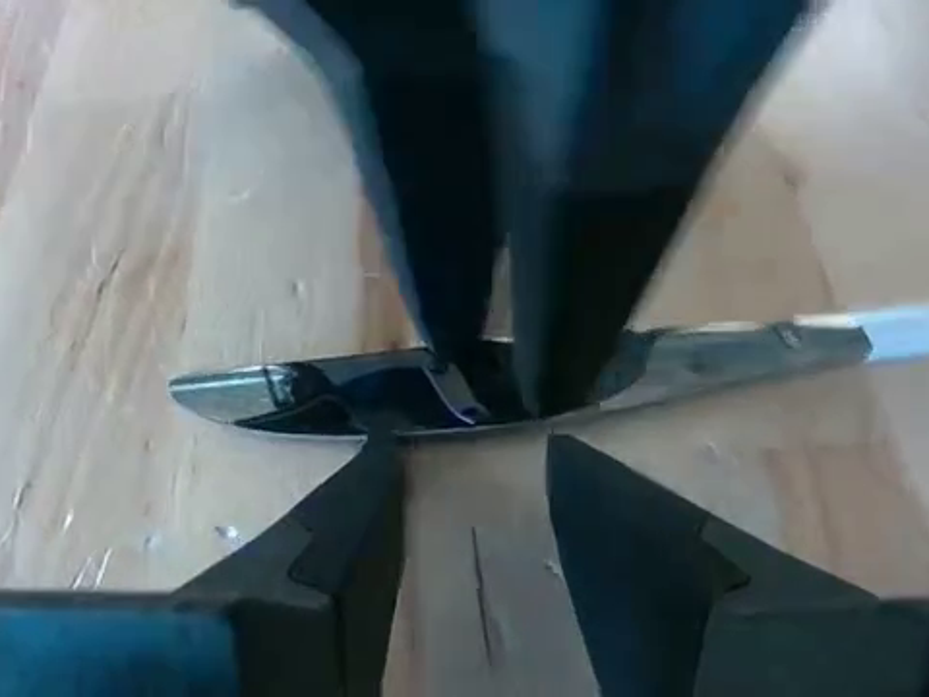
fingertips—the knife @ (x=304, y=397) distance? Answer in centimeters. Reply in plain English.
About 3.3cm straight-line.
